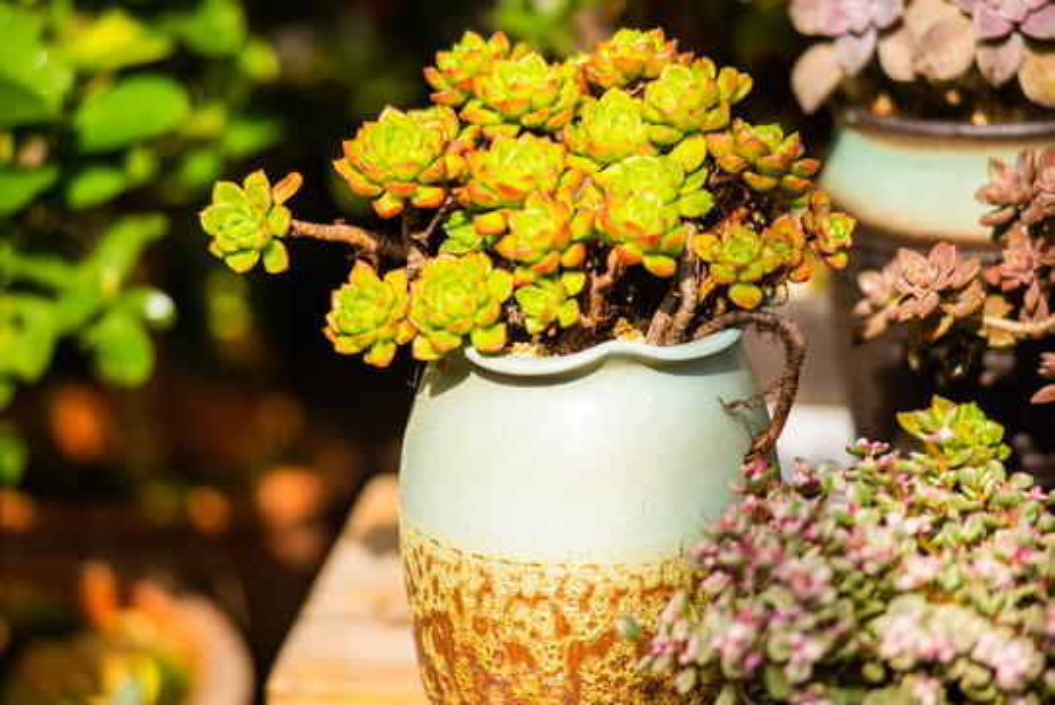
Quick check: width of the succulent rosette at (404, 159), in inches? Around 1.4in, I'd say.
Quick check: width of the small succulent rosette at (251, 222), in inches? Around 1.2in, I'd say.
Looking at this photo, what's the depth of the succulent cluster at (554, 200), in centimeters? Roughly 55.9cm from the viewpoint.
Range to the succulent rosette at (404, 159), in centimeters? The camera is 57.3cm from the succulent rosette at (404, 159).
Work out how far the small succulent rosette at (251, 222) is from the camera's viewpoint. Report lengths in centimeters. Estimated at 58.0cm.
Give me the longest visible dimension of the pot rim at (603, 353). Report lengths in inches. That's around 3.2in.
